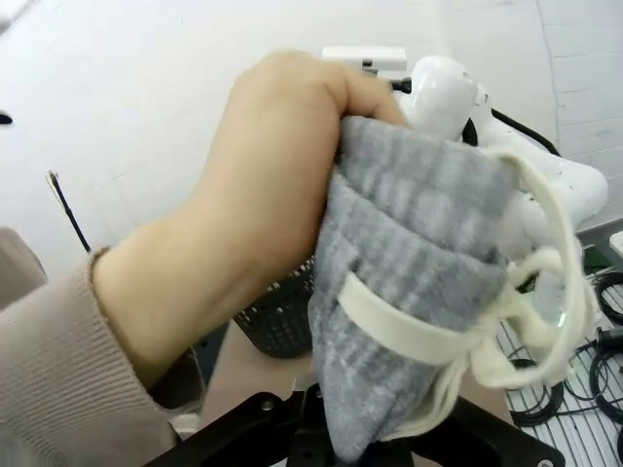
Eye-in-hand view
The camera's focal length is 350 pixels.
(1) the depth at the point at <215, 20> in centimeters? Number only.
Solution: 148
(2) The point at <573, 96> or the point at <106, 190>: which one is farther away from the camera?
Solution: point at <106, 190>
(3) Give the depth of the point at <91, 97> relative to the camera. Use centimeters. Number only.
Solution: 165
